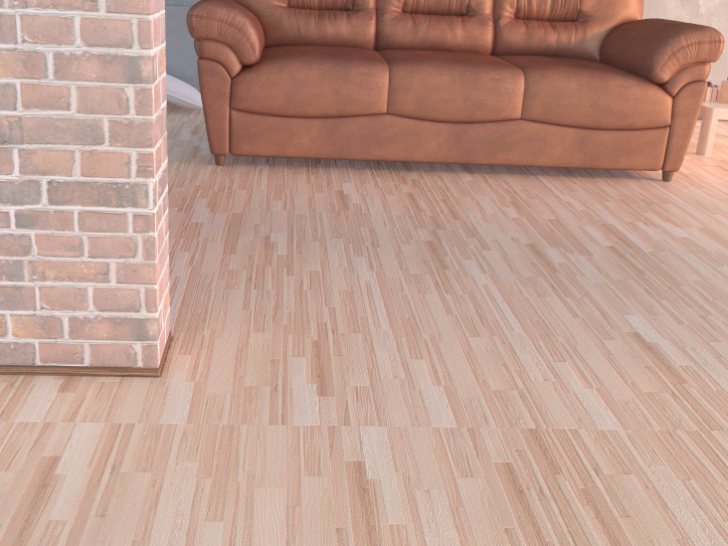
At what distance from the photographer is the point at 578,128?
12.2 ft

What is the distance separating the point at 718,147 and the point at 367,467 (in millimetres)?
3759

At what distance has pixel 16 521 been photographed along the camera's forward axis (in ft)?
4.44

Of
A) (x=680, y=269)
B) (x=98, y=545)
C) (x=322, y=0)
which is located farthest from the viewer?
(x=322, y=0)

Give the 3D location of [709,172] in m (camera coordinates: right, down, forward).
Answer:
(1.58, -0.46, 4.07)

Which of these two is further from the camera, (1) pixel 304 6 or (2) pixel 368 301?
(1) pixel 304 6

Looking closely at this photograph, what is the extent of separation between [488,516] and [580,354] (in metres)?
0.73

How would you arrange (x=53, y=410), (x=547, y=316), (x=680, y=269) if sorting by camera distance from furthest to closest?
(x=680, y=269) → (x=547, y=316) → (x=53, y=410)

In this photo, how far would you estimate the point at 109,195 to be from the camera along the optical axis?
5.58ft

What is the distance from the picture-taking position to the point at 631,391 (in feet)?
6.25

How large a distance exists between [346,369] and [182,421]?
1.32ft

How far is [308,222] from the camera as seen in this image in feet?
9.71

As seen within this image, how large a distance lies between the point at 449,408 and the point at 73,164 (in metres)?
0.88

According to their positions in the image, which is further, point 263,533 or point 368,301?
point 368,301

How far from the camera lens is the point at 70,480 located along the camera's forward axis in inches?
57.6

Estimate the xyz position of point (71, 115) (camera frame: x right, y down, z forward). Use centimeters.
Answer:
(-55, -29, 164)

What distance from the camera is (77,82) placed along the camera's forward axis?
5.32 ft

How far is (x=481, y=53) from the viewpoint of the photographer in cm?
416

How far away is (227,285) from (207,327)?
0.28 metres

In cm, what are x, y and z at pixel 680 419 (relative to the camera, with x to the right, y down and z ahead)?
(64, 30, 180)

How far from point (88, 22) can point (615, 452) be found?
125 centimetres

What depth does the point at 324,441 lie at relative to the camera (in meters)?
1.63

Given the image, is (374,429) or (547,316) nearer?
(374,429)
